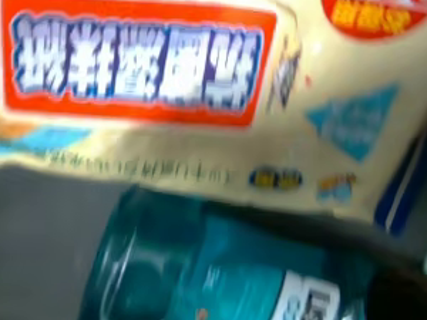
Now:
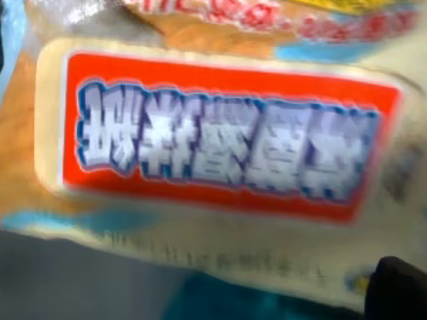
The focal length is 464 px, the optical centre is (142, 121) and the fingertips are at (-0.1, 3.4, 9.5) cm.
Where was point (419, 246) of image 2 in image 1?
[302, 144]
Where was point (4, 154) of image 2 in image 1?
out of view
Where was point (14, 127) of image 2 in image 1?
out of view
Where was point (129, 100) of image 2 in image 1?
[56, 31]
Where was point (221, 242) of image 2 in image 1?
[144, 154]
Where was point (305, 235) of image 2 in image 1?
[211, 141]
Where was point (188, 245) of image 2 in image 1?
[117, 159]
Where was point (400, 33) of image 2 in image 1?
out of view
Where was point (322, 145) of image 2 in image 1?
[218, 63]
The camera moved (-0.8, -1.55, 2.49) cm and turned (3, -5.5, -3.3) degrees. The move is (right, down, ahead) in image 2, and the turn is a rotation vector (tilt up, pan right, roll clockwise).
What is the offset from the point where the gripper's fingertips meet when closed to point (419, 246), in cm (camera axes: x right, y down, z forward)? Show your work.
Match in image 1: (302, 144)
Lens distortion: small
Without the rotation = (302, 144) rotated by (-3, 5.5, 3.3) degrees = (352, 181)
Disparity in x = 352 - 419 = -67 px
Pixels from centre = 352 - 142 = 210 px
Depth = (focal length * move right - pixels from centre * move ahead) / disparity = (464 * (-0.8) - 210 * 2.49) / (-67) = (-371.2 - 522.9) / (-67) = -894.1 / (-67) = 13.3 cm
Right of the camera = (x - centre x) * depth / focal length = (419 - 142) * 13.3 / 464 = 7.9 cm
Down from the camera = (y - centre y) * depth / focal length = (246 - 121) * 13.3 / 464 = 3.6 cm
From the fingertips = (right, down, depth) - fingertips = (7.9, 3.6, 13.3) - (-0.1, 3.4, 9.5) = (8.0, 0.2, 3.8) cm
Between the fingers? no
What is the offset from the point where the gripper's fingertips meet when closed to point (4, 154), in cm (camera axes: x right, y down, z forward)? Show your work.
Match in image 1: out of view, so can't triangulate
Depth by eye ≈ 13.2 cm
Right of the camera = (x - centre x) * depth / focal length = (4 - 142) * 13.2 / 464 = -3.9 cm
Down from the camera = (y - centre y) * depth / focal length = (154 - 121) * 13.2 / 464 = 0.9 cm
From the fingertips = (right, down, depth) - fingertips = (-3.9, 0.9, 13.2) - (-0.1, 3.4, 9.5) = (-3.8, -2.5, 3.7) cm
Between the fingers? no
